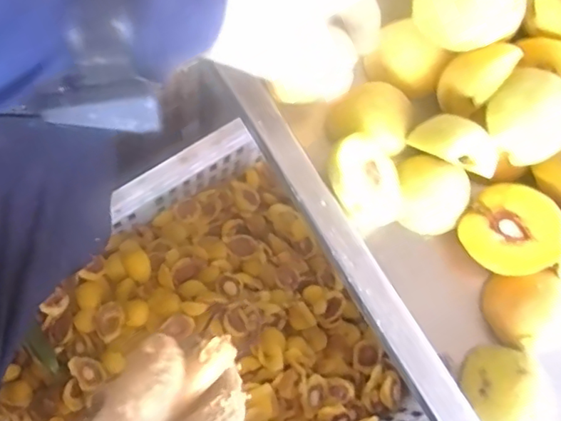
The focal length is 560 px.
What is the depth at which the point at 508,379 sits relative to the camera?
1.308 feet

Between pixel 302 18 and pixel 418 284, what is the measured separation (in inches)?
8.43

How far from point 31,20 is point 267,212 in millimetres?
441

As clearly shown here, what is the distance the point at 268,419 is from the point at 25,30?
0.436 m

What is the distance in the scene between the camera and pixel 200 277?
605mm

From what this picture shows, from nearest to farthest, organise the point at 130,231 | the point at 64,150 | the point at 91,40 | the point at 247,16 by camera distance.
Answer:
the point at 91,40 < the point at 247,16 < the point at 64,150 < the point at 130,231

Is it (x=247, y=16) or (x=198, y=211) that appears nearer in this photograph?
(x=247, y=16)

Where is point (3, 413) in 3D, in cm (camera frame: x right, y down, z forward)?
(-29.3, 21.5, 55.3)

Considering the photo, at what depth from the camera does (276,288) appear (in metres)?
0.639

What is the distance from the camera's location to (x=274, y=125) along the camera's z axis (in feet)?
1.293

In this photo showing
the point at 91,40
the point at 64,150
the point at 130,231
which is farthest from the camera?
the point at 130,231

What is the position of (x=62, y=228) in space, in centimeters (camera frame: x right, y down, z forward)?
(-17.2, 1.5, 41.7)

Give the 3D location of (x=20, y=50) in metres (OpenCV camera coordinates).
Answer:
(-0.132, -0.082, 0.266)

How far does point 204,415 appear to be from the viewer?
28.4cm

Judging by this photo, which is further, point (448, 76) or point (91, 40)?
point (448, 76)

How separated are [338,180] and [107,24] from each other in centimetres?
18.2

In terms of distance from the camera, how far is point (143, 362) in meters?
0.273

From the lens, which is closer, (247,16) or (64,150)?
(247,16)

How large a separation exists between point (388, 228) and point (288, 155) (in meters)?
0.106

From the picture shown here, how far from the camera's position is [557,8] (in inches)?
17.46

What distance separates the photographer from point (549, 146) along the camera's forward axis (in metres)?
0.423

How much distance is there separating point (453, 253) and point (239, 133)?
241 millimetres

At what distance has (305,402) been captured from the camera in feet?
1.914
